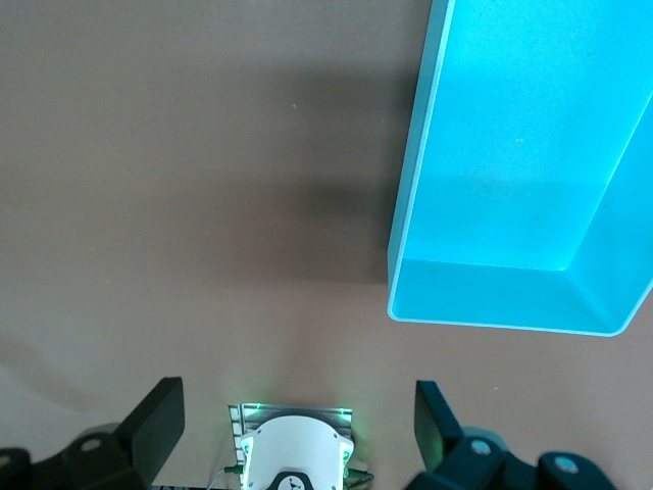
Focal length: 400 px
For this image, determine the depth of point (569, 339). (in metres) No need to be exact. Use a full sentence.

Relative to the camera, point (569, 339) sits at a depth of 0.53 metres.

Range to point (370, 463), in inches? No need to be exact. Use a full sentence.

From the viewpoint of this photo, point (370, 463) is 28 inches away.

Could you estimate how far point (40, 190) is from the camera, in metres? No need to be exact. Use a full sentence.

Point (40, 190) is at a depth of 0.44 metres.

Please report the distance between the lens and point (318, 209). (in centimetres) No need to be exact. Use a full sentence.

Point (318, 209) is at a depth of 44 centimetres.

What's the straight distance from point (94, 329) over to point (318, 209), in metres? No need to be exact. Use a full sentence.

Going straight from point (94, 329) to point (318, 209) covers 0.37 metres.

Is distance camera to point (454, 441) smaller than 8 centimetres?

No.

